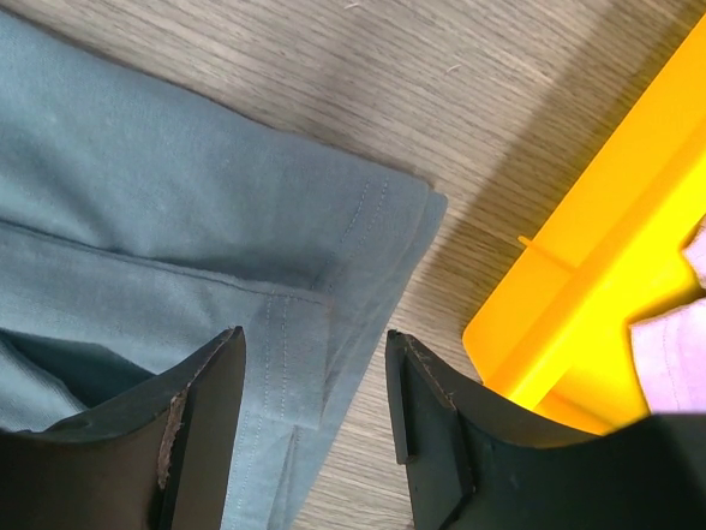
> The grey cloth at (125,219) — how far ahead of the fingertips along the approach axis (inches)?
1.6 in
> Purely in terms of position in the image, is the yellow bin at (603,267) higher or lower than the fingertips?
higher
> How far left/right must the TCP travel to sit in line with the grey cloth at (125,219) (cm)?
left 6.8 cm
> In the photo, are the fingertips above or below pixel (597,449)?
above
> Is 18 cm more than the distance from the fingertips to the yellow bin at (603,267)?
yes
